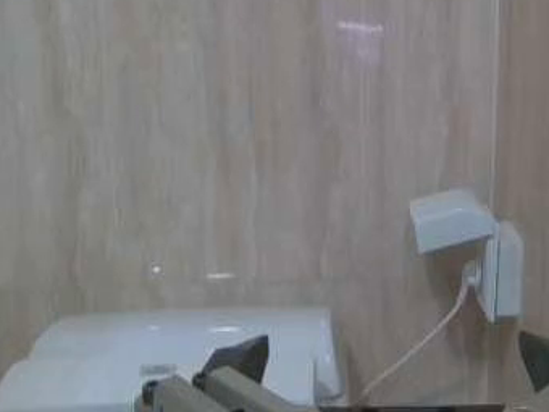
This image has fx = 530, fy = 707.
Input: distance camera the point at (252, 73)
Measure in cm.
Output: 86 centimetres
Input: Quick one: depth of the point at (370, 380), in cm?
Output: 91 centimetres
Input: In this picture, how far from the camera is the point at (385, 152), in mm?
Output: 851 millimetres
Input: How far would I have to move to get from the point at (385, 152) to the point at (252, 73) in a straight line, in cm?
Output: 23 centimetres
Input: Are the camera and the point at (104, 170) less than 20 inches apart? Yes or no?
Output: No
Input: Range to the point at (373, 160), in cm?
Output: 86 centimetres
